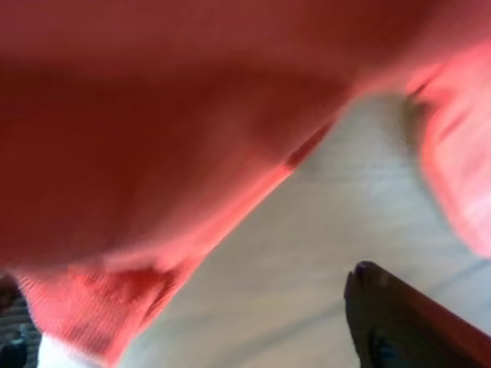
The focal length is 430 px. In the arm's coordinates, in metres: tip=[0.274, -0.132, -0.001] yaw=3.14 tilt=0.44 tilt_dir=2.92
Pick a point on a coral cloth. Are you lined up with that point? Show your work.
Coral cloth: pixel (66, 61)
Spot straight below the gripper: (169, 241)
Error right in the image: about -0.017 m
Error up in the image: about 0.046 m
Image right, in the arm's axes = (cos(yaw), sin(yaw)) = (cos(3.14), sin(3.14)) = (-1.000, 0.002)
Image up, in the arm's axes = (-sin(yaw), cos(yaw)) = (-0.002, -1.000)
Move = error right * image right + error up * image up = -0.017 * (-1.000, 0.002) + 0.046 * (-0.002, -1.000) = (0.017, -0.046) m
Target = tip + move = (0.274, -0.132) + (0.017, -0.046) = (0.291, -0.178) m
Distance to move = sqrt(0.017^2 + (-0.046)^2) = 0.049 m
Lined up (within 0.02 m)? 0.049 >= 0.02, so no
